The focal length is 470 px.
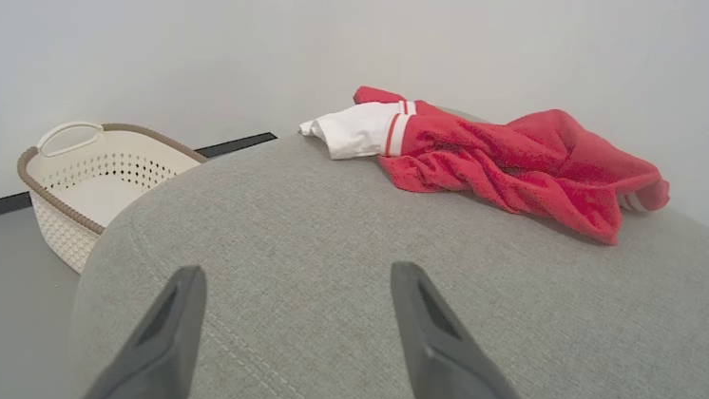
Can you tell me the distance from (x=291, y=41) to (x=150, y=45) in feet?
1.123

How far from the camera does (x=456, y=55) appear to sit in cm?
86.9

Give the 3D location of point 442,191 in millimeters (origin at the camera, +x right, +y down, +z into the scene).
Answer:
(76, -7, 419)

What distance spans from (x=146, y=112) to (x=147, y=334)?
0.909 meters

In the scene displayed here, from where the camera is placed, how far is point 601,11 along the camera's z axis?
0.727 metres

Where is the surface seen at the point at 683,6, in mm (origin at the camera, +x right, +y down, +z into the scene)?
(440, -259, 671)

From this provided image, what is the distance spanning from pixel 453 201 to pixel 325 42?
2.345 feet

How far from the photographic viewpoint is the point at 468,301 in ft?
1.023

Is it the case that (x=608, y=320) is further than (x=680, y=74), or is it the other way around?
(x=680, y=74)

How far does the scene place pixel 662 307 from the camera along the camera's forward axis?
0.348 meters

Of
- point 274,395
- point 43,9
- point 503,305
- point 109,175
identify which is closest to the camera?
point 274,395

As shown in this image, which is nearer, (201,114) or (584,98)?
(584,98)

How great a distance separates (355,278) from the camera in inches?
12.13

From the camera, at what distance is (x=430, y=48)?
892 millimetres

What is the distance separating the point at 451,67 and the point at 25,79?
2.350 feet

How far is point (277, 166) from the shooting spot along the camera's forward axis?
1.336 feet

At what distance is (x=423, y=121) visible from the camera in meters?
0.415
